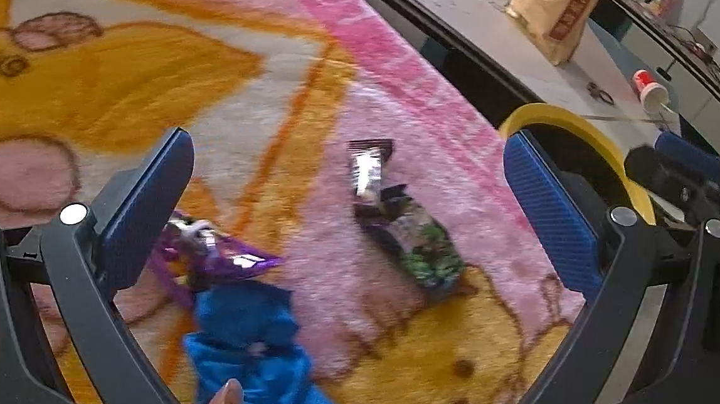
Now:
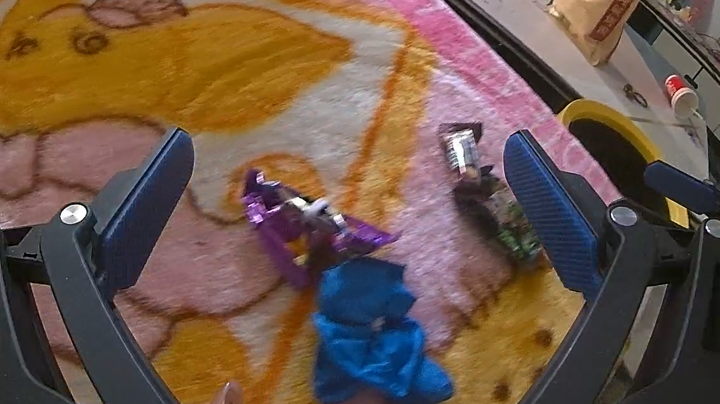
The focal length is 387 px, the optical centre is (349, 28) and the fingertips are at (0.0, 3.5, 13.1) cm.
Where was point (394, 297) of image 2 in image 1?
[274, 322]
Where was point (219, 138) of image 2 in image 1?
[117, 158]
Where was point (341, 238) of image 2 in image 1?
[210, 262]
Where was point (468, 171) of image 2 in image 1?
[365, 193]
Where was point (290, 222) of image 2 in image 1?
[174, 242]
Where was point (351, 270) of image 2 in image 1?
[224, 294]
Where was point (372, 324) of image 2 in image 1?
[249, 349]
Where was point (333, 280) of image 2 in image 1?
[205, 303]
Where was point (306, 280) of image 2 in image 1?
[190, 301]
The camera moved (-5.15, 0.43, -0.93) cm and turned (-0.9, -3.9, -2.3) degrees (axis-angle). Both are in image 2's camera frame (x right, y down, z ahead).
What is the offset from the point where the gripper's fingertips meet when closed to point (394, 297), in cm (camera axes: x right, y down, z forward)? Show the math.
Same point in image 1: (274, 322)
Lens distortion: too large to triangulate
Estimated depth: about 14.8 cm
Right of the camera: about 2.1 cm
Down from the camera: about 12.6 cm
Offset = (right, down, depth) - fingertips = (2.1, 12.6, 14.8) - (0.0, 3.5, 13.1) = (2.1, 9.1, 1.7) cm
Between the fingers? no
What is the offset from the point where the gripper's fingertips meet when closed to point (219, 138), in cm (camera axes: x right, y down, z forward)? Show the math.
Same point in image 1: (117, 158)
Lens distortion: too large to triangulate
Estimated depth: about 21.3 cm
Right of the camera: about -7.7 cm
Down from the camera: about 6.6 cm
Offset = (right, down, depth) - fingertips = (-7.7, 6.6, 21.3) - (0.0, 3.5, 13.1) = (-7.7, 3.1, 8.2) cm
Between the fingers? no
